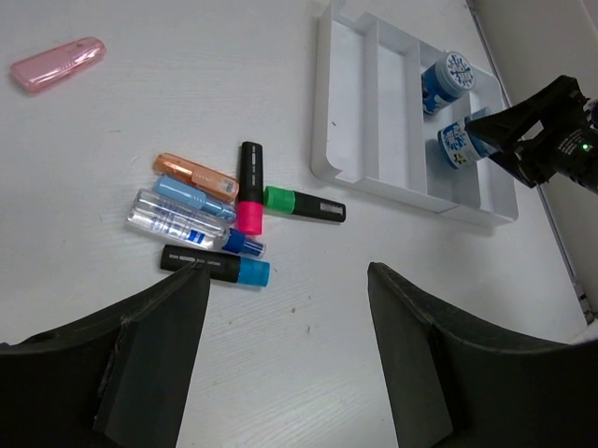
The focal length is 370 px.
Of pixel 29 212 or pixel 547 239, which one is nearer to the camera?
pixel 29 212

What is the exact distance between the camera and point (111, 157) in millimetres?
342

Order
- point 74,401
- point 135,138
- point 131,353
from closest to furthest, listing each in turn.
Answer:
point 74,401 < point 131,353 < point 135,138

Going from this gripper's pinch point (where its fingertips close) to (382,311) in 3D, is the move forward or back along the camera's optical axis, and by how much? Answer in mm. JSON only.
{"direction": "back", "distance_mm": 29}

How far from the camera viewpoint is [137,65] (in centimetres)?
37.5

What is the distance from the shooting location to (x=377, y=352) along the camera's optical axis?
0.430 m

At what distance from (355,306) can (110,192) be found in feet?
0.941

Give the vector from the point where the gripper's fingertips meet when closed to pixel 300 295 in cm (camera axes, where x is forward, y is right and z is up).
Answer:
(25.1, 0.5, -5.6)

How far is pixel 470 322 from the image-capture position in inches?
3.29

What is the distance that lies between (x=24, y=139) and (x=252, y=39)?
278 millimetres

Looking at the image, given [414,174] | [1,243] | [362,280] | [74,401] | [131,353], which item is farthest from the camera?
[414,174]

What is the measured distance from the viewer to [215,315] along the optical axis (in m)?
0.353

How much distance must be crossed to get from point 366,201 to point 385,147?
3.67 inches

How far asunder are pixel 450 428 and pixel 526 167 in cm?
45.7

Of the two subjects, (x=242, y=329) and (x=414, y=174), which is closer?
(x=242, y=329)

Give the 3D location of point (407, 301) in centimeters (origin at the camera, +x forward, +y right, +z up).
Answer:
(9.8, 2.9, -2.0)

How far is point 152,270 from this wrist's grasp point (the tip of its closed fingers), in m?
0.229

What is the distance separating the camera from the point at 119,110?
1.166 feet

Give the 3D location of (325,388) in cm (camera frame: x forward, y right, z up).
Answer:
(38.9, 2.6, -17.0)

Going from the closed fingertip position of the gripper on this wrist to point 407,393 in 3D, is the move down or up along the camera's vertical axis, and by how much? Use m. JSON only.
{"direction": "down", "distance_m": 0.026}

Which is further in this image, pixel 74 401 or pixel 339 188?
pixel 339 188

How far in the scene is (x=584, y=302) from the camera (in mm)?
698

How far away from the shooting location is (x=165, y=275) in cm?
34.0

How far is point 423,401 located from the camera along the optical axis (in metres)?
0.081

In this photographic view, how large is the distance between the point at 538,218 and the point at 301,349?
0.539 metres

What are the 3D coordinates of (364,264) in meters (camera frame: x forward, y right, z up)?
(0.453, 0.078, -0.043)

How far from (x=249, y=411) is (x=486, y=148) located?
1.424 feet
